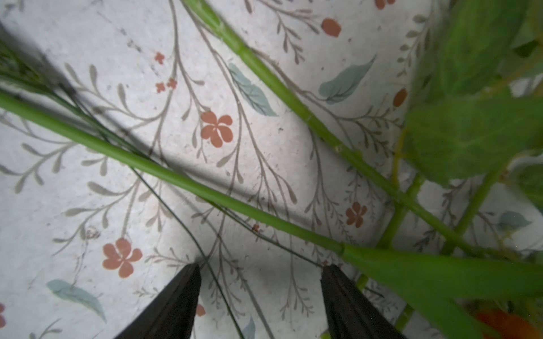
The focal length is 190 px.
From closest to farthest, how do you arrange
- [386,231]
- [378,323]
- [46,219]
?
[378,323] < [46,219] < [386,231]

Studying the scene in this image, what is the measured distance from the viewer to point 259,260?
10.2cm

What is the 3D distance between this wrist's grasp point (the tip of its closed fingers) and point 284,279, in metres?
0.019

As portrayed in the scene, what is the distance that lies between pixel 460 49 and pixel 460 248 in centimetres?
10.9

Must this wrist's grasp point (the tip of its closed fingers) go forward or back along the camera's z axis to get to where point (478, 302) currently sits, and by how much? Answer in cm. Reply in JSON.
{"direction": "forward", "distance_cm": 3.8}

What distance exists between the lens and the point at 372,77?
9.1cm

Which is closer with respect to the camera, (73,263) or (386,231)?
(73,263)

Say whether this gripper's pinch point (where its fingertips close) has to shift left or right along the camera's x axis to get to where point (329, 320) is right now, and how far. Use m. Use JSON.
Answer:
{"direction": "right", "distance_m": 0.029}

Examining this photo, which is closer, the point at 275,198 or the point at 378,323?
the point at 378,323

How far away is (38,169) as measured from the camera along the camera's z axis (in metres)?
0.078

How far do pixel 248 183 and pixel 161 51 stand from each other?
0.063 meters

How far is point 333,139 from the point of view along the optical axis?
0.289 feet

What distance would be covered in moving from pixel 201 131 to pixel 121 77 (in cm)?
3.5

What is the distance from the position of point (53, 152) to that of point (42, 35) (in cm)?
4.0

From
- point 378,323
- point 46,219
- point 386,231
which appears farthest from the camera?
point 386,231

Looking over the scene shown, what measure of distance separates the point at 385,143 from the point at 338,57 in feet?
0.157

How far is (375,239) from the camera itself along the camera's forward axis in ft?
0.364

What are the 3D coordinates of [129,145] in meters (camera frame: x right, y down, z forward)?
(-0.056, -0.008, 0.080)

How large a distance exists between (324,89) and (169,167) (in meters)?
0.078

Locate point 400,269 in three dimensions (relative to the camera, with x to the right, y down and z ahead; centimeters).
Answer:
(6.6, 4.7, 9.1)

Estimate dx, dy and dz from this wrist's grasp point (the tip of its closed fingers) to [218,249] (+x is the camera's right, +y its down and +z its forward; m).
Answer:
(-0.024, -0.011, 0.002)

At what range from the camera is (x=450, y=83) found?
7.1 centimetres

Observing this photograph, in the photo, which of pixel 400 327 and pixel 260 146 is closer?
pixel 260 146

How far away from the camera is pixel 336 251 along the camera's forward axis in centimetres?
9.5

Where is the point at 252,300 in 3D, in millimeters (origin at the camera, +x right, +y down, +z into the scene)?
(-6, 71, 107)

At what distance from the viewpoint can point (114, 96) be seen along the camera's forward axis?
76 millimetres

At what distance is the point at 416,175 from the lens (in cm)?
10.3
